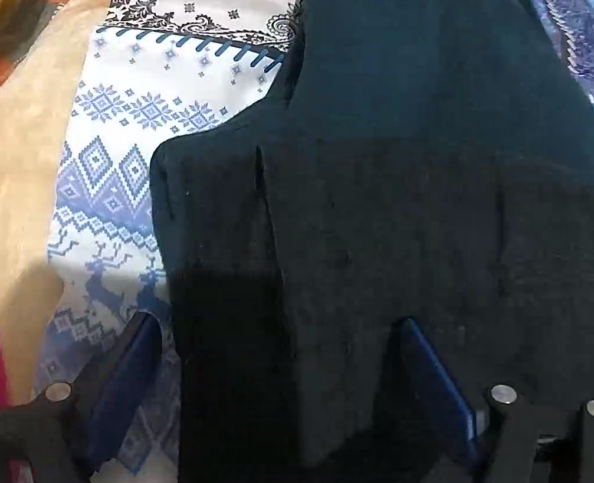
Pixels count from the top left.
[request] What's the depth of point (x=295, y=170) in this frame?
[reply] 4.7 in
[request] Which is nearest the camera out of point (x=546, y=417) and point (x=555, y=30)?
[reply] point (x=546, y=417)
[request] Give me the range from the camera to point (x=214, y=436).
[reply] 3.7 in
[request] Has point (x=489, y=358) got more than 2 in of space between it and the camera? Return a boolean.
[reply] true
[request] Distance of point (x=469, y=342) from the lens?
[reply] 4.2 in
[request] If you stretched a string from point (x=214, y=436) straight to point (x=469, y=342), how long would it be?
[reply] 3.3 in
